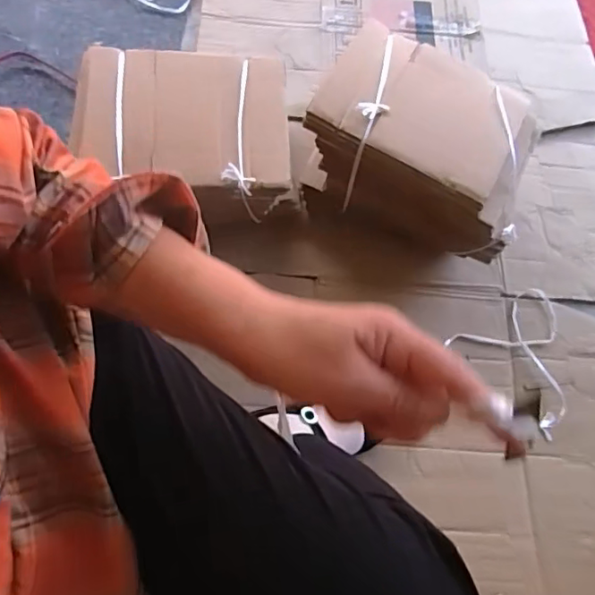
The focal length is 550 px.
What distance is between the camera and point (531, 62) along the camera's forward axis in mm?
962

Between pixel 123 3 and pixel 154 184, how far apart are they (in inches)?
32.31

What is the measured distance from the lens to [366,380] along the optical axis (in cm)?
27.2

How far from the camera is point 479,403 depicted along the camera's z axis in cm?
26.9

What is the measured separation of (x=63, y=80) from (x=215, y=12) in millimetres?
303

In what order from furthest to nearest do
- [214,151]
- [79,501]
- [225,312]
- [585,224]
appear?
[585,224]
[214,151]
[79,501]
[225,312]

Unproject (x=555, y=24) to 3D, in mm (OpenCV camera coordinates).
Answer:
(478, -513, 998)

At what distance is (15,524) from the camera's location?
0.308 metres

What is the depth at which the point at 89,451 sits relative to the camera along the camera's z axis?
0.336 m

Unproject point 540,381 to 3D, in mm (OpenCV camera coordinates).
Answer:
(340, 112, 812)

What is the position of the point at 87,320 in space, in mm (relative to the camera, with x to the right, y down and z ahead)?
(-157, 15, 400)

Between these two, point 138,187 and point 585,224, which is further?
point 585,224

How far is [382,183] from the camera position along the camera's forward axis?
2.521ft

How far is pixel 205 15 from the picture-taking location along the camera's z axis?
0.938 m

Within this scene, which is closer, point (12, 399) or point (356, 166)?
point (12, 399)

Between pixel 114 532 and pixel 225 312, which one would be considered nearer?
pixel 225 312

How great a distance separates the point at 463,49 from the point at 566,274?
429 millimetres

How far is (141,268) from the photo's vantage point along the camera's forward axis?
30.7 cm

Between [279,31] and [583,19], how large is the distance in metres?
0.607

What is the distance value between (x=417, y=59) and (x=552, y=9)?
462 mm

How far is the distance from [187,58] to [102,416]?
0.516 meters

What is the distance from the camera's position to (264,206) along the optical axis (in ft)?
2.309

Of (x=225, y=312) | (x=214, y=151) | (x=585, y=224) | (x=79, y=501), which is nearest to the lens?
(x=225, y=312)
